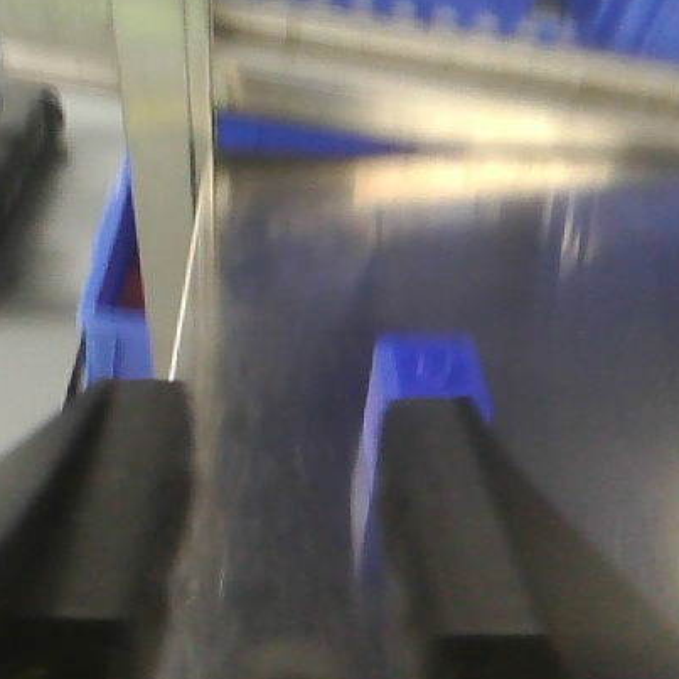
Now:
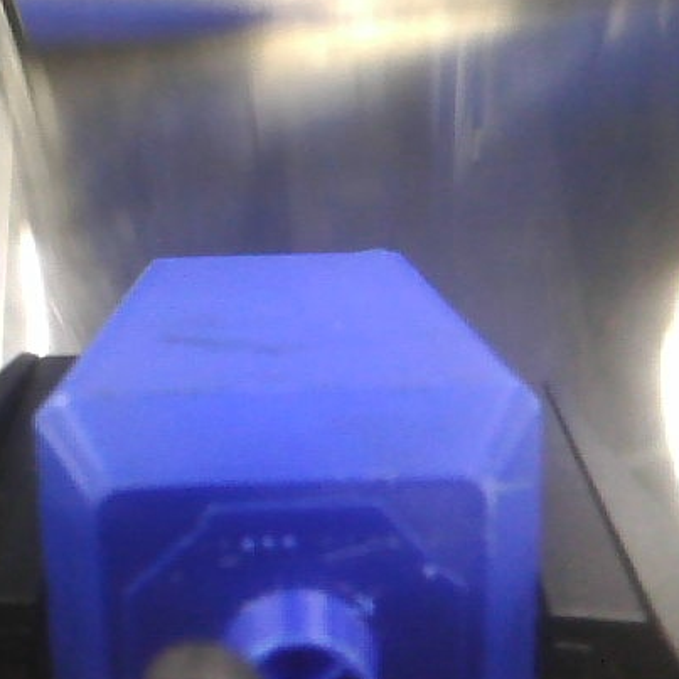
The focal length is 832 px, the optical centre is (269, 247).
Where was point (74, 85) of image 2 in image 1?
[252, 190]
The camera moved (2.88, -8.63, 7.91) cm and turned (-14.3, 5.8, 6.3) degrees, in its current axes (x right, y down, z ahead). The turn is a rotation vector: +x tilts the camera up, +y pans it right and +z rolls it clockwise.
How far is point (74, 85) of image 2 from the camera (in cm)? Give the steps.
In image 1: (252, 190)
Lens distortion: small
Without the rotation = (252, 190) rotated by (14.3, -5.8, -6.3) degrees = (146, -21)
Shift in y = -21 - 85 = -106 px
Pixels from centre = -21 - 247 = -268 px
Depth = (focal length * move down - pixels from centre * move ahead) / shift = (832 * (-8.63) - (-268) * 7.91) / (-106) = (-7180.16 - (-2119.88)) / (-106) = -5060.28 / (-106) = 47.7 cm
